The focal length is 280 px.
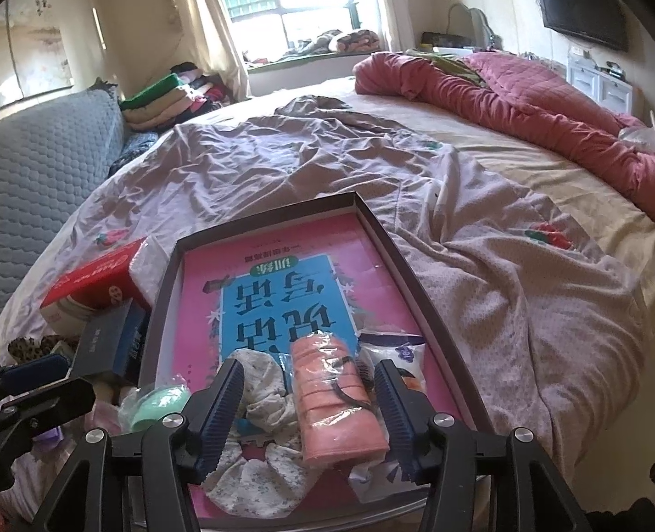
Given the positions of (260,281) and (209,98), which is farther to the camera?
(209,98)

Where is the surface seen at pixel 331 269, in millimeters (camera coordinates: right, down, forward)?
(4, 3, 275)

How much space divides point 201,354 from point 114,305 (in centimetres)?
9.9

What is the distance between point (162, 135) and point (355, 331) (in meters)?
1.762

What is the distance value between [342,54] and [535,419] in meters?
3.225

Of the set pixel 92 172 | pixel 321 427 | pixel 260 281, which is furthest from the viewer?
pixel 92 172

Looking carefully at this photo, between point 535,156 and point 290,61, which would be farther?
point 290,61

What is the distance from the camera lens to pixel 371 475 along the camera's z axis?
0.118 meters

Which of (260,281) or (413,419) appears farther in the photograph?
(260,281)

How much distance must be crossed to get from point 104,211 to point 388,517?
811 millimetres

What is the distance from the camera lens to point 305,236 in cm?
31.7

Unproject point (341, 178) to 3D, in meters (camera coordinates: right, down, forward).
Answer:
(0.023, -0.139, 0.434)

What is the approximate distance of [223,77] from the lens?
2050 mm

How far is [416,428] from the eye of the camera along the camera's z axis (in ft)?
0.227

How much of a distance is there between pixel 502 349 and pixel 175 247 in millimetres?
347

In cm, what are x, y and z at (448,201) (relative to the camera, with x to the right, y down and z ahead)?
(15.0, -8.2, 32.3)

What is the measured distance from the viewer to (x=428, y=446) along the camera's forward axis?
0.065 meters

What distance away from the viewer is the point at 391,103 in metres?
0.844

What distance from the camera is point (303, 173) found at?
413 millimetres

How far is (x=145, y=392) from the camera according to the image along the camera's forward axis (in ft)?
0.551

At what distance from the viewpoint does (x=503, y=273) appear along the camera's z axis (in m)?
0.216

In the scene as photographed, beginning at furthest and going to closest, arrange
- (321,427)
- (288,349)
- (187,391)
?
(288,349) → (187,391) → (321,427)

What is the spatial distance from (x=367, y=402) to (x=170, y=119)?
200.4 centimetres
